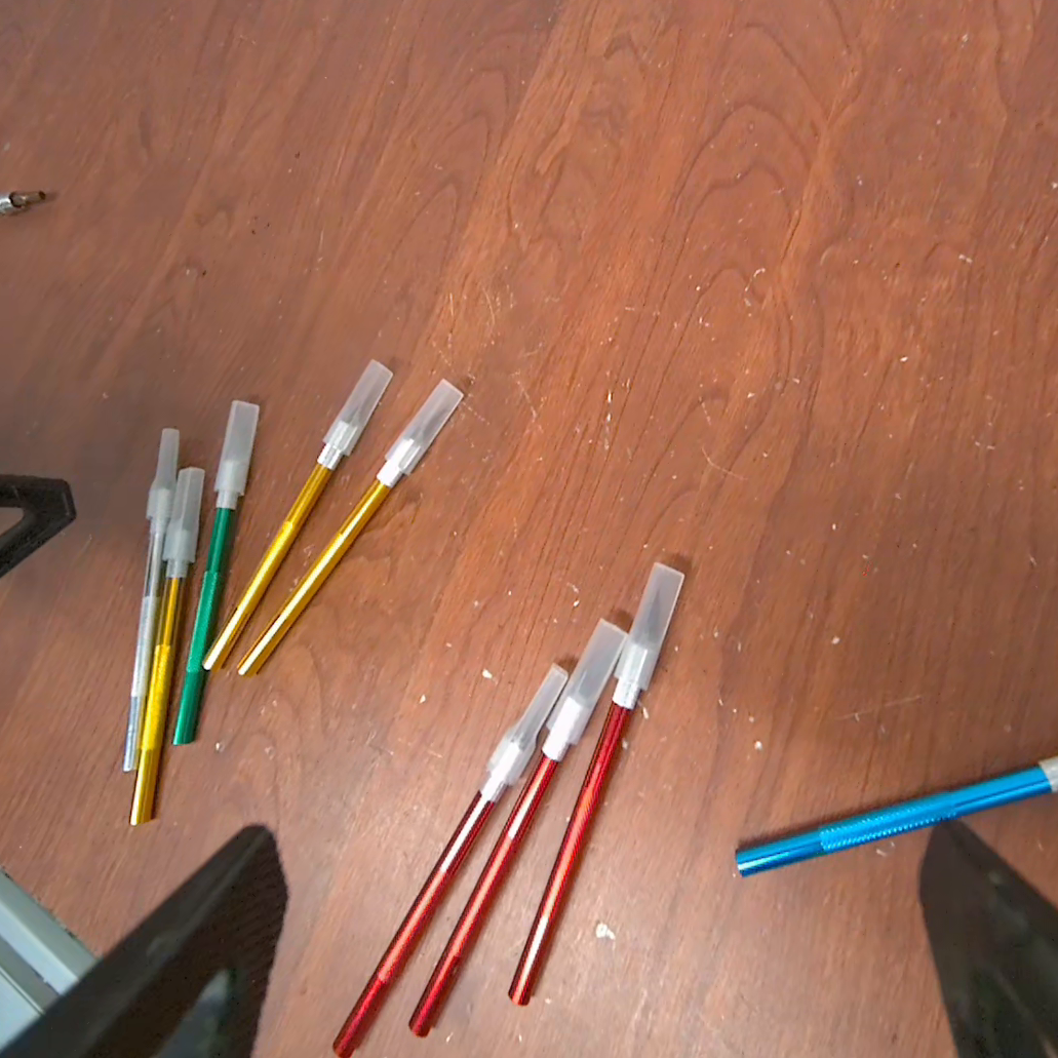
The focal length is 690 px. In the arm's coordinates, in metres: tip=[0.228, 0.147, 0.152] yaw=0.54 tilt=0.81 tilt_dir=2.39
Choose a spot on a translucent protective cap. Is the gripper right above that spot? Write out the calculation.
Translucent protective cap: pixel (661, 592)
Spot straight below the gripper: (728, 773)
Error right in the image ≈ -0.021 m
Error up in the image ≈ 0.056 m
Image right, in the arm's axes = (cos(yaw), sin(yaw)) = (cos(0.54), sin(0.54)) = (0.858, 0.514)
Image up, in the arm's axes = (-sin(yaw), cos(yaw)) = (-0.514, 0.858)
Move = error right * image right + error up * image up = -0.021 * (0.858, 0.514) + 0.056 * (-0.514, 0.858) = (-0.047, 0.037) m
Goal = tip + move = (0.228, 0.147) + (-0.047, 0.037) = (0.181, 0.184) m
Distance to move = sqrt((-0.047)^2 + 0.037^2) = 0.060 m
Lined up (within 0.02 m)? 0.060 >= 0.02, so no
